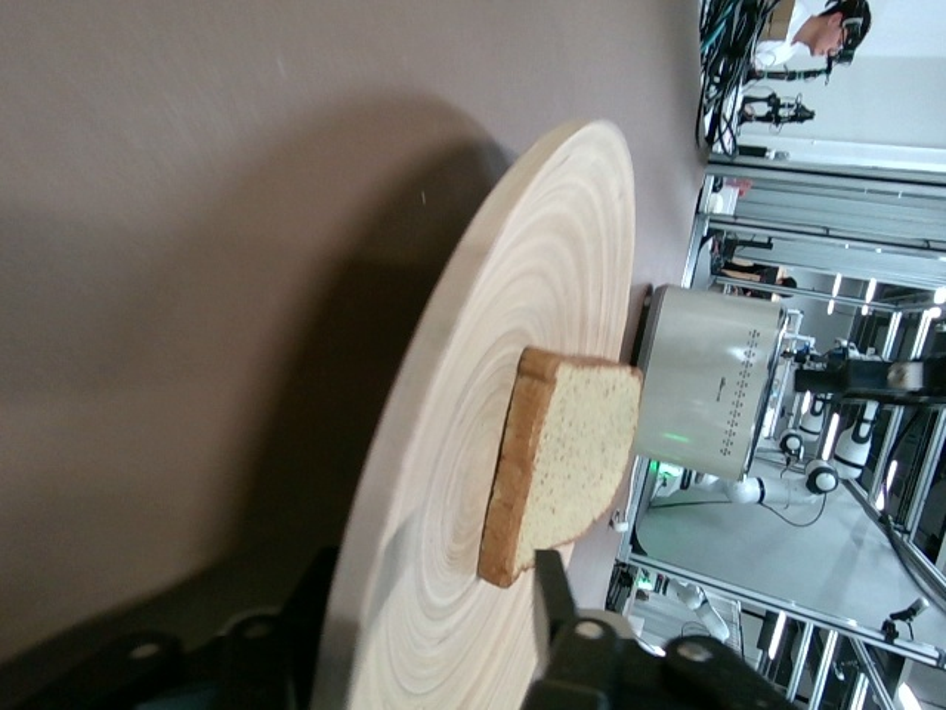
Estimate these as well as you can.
> whats the distance gripper tips -> the bread seen at (572, 407)
a) 0.098 meters
b) 0.060 meters
a) 0.098 meters
> alignment move for the pale wooden plate seen at (419, 635)?
a) left: 0.008 meters, down: 0.026 meters
b) left: 0.008 meters, up: 0.026 meters
a) left: 0.008 meters, down: 0.026 meters
> how far forward must the claw go to be level with the pale wooden plate seen at (419, 635)
0.015 meters.
